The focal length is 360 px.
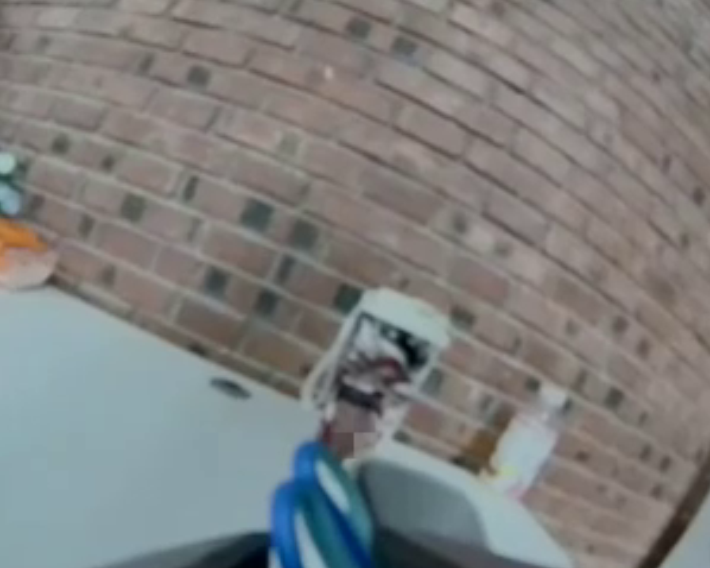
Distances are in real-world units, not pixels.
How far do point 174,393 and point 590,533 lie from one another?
85.0 centimetres

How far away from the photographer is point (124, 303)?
1.628 feet

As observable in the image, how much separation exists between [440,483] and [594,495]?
26.01 inches

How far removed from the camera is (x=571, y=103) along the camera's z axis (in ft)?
1.90

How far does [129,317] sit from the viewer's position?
496 mm

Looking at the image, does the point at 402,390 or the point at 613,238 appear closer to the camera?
the point at 402,390

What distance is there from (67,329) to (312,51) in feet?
1.76

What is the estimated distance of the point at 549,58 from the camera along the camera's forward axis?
576 millimetres

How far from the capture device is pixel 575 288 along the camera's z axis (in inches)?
22.57

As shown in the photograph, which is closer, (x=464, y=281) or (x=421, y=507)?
(x=421, y=507)

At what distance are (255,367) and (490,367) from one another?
374 millimetres

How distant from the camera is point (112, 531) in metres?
0.14

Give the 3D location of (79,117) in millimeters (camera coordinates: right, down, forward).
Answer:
(-449, -303, 495)

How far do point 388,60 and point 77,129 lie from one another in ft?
1.70

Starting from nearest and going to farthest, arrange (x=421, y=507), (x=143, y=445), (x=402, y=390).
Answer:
(x=421, y=507) < (x=143, y=445) < (x=402, y=390)

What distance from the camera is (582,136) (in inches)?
22.80

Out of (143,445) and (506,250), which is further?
(506,250)

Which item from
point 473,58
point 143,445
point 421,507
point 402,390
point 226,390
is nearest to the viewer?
point 421,507

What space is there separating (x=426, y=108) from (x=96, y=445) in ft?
1.97

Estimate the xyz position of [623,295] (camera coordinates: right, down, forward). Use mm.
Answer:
(487, 4, 585)

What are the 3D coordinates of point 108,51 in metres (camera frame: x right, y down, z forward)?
(-0.406, -0.425, 0.501)

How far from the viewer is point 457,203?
552mm

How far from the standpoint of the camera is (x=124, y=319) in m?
0.49
